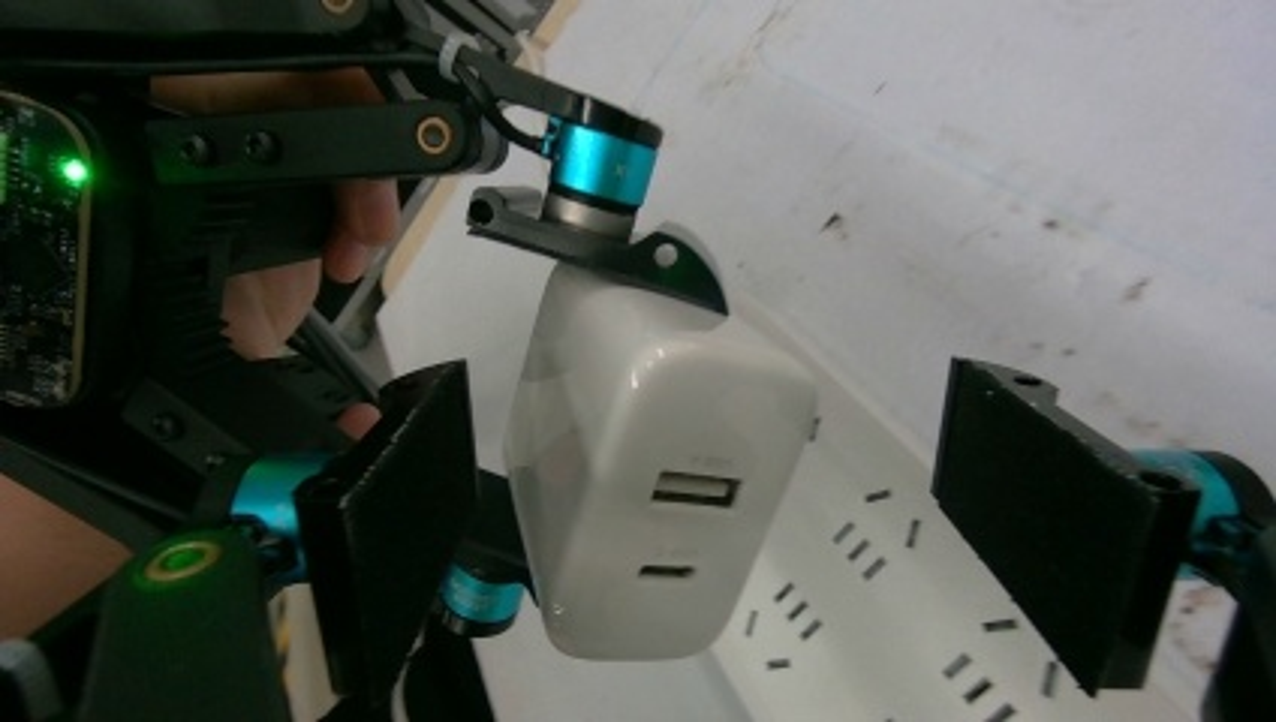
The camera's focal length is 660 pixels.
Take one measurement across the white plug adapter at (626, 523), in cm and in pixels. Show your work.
Physical span ≈ 4.2 cm
Edges: (583, 658), (695, 309)
Apparent span = √((695 − 583)² + (658 − 309)²) = 367 px
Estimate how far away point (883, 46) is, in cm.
26.5
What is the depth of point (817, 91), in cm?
28.2
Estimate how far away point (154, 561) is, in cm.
6.7
